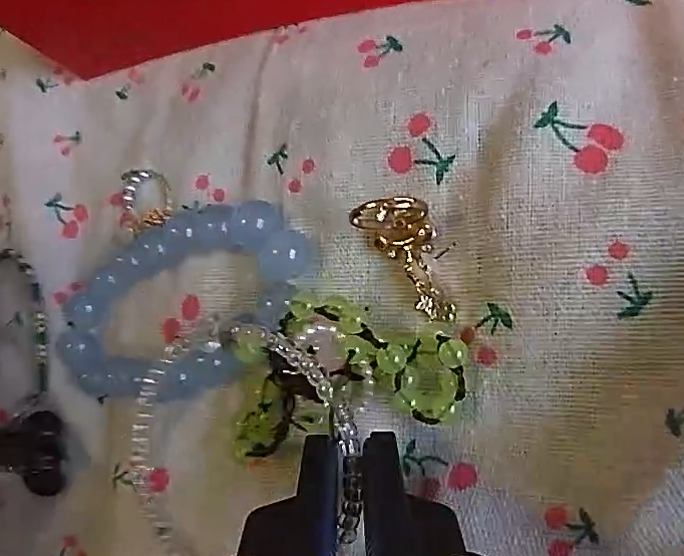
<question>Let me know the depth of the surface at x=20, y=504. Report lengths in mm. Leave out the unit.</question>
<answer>165</answer>
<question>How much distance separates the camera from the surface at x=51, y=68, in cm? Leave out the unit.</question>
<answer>20.5</answer>
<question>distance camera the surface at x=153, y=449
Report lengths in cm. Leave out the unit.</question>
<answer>14.8</answer>
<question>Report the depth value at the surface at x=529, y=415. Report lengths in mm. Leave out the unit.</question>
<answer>110</answer>
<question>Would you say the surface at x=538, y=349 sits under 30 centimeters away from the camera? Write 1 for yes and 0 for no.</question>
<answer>1</answer>
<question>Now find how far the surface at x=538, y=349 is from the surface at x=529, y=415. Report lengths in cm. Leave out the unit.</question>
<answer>1.3</answer>
